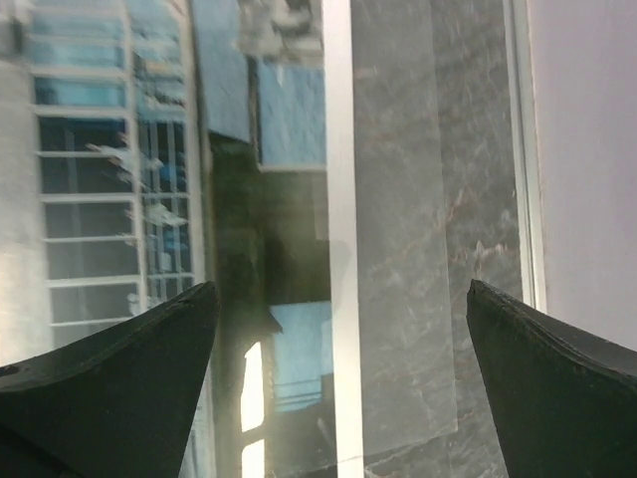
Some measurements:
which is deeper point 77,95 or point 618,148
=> point 618,148
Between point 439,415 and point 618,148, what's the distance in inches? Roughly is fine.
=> about 7 in
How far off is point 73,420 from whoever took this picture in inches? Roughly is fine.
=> about 3 in
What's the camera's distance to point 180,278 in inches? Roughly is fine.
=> about 8 in
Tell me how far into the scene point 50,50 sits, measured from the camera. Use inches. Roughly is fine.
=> about 7 in
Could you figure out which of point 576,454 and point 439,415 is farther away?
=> point 439,415
